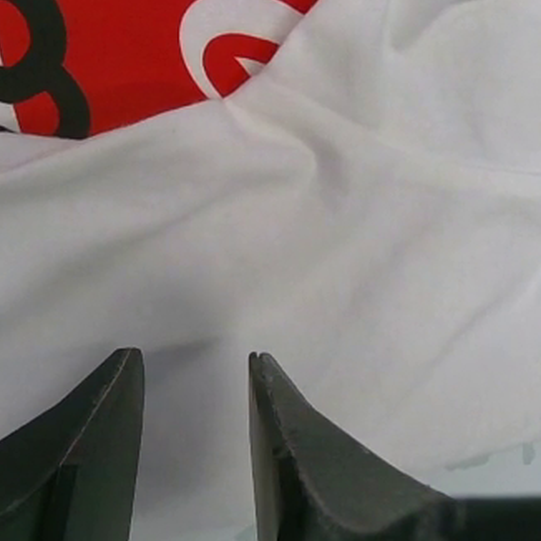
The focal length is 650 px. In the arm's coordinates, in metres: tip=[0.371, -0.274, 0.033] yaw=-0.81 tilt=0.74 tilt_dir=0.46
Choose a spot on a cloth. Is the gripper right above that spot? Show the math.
Cloth: pixel (468, 206)
Where the gripper would land: (177, 342)
Offset right in the picture ≈ 0.085 m
Offset up in the picture ≈ 0.034 m
Picture right, in the arm's axes = (cos(yaw), sin(yaw)) = (cos(-0.81), sin(-0.81)) = (0.689, -0.724)
Picture up, in the arm's axes = (-sin(yaw), cos(yaw)) = (0.724, 0.689)
Move = offset right × picture right + offset up × picture up = 0.085 × (0.689, -0.724) + 0.034 × (0.724, 0.689) = (0.083, -0.038) m
Goal = tip + move = (0.371, -0.274) + (0.083, -0.038) = (0.454, -0.312) m
Length of the move = √(0.083² + (-0.038)²) = 0.091 m
Lined up (within 0.02 m)? 0.091 ≥ 0.02, so no
